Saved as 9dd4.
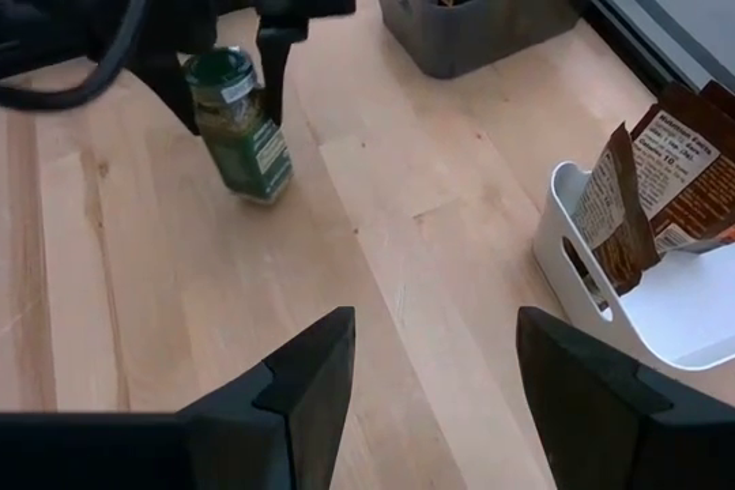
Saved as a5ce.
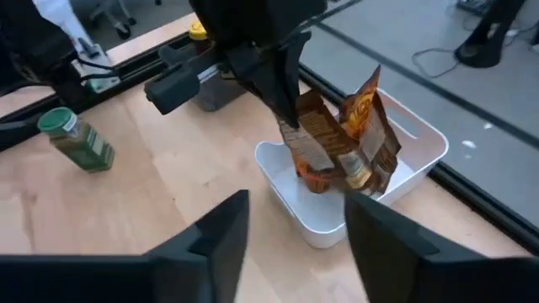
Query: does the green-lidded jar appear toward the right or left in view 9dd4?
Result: Left
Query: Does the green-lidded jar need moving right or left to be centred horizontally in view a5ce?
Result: Right
